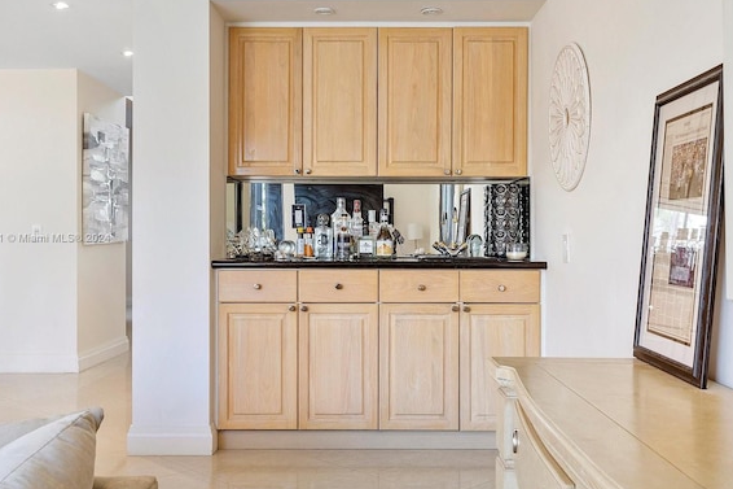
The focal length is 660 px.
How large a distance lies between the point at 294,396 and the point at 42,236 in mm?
3092

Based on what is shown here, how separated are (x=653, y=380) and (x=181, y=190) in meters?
2.48

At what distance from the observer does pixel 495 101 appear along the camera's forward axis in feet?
12.1

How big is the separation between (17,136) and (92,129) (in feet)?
1.89

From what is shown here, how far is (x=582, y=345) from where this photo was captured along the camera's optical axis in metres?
2.76

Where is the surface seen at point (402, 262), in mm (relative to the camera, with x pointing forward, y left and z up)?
(3435, -184, -94)

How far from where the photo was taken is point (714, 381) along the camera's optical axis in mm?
1594

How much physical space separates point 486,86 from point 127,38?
2491mm

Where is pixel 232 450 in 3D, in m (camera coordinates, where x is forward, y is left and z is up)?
(3.44, 0.70, -1.07)

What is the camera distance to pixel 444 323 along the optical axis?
11.2 feet

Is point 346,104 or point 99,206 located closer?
point 346,104

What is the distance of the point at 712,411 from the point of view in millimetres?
1284

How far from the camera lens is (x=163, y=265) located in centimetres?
335

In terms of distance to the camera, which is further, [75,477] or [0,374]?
[0,374]

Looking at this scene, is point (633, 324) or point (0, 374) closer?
point (633, 324)

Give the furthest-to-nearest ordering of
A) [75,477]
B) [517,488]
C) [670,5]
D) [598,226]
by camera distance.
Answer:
[598,226] > [670,5] > [517,488] > [75,477]

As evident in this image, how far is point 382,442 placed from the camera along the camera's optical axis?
3477 mm

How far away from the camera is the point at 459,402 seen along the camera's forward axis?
3427 mm

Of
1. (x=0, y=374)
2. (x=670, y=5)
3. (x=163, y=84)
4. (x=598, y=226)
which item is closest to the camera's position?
(x=670, y=5)

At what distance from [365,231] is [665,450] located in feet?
10.0

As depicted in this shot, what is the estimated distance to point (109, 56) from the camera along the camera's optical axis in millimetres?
4911

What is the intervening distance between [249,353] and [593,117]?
2.00m

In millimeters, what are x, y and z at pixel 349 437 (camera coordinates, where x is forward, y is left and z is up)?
(3471, 92, -1010)
